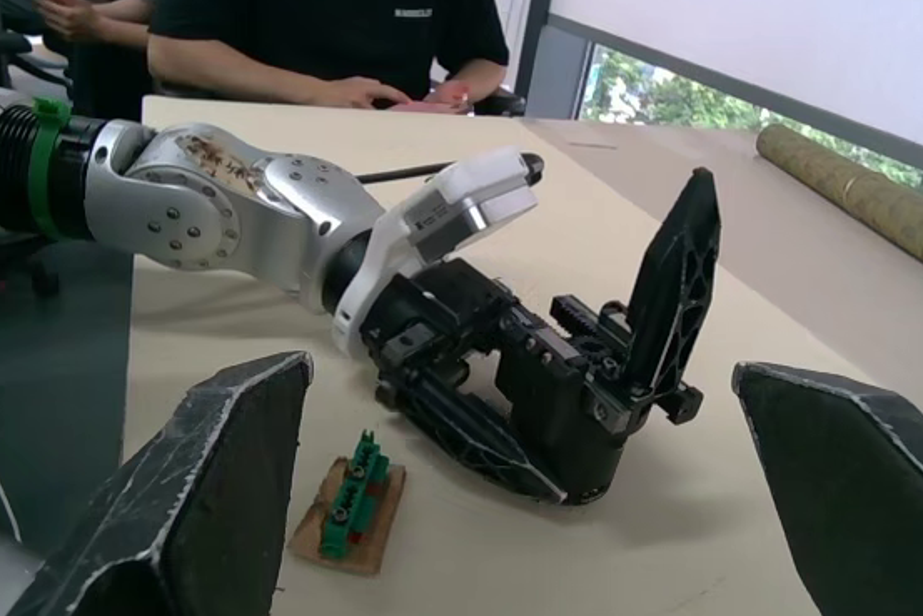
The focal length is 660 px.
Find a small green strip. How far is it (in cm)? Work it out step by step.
Position in the image: (54, 114)
Edges: (42, 232), (52, 100)
Apparent span = √((52 - 42)² + (232 - 100)²) = 132 px
True span ≈ 5.7 cm
Depth = focal length × true span / apparent span = 660 × 5.7 / 132 = 28.5 cm
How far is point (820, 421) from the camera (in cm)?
8.1
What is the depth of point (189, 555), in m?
0.06
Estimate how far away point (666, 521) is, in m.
0.25
